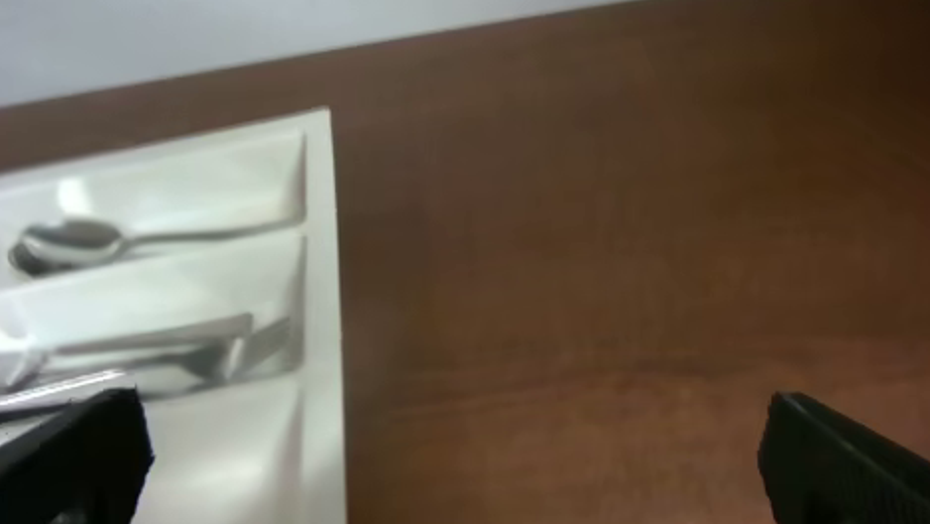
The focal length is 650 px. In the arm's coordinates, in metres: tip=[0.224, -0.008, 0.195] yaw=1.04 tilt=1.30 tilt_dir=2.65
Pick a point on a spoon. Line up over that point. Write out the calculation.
Spoon: at (70, 245)
Where the gripper would land: below the picture
Error right in the picture: about -0.283 m
Error up in the picture: about 0.253 m
Picture right, in the arm's axes = (cos(yaw), sin(yaw)) = (cos(1.04), sin(1.04)) = (0.506, 0.862)
Picture up, in the arm's axes = (-sin(yaw), cos(yaw)) = (-0.862, 0.506)
Move = error right * picture right + error up * picture up = -0.283 * (0.506, 0.862) + 0.253 * (-0.862, 0.506) = (-0.361, -0.116) m
Goal = tip + move = (0.224, -0.008) + (-0.361, -0.116) = (-0.137, -0.124) m
Distance to move = sqrt((-0.361)^2 + (-0.116)^2) = 0.379 m
Lined up before the move (within 0.02 m)? 0.379 >= 0.02, so no
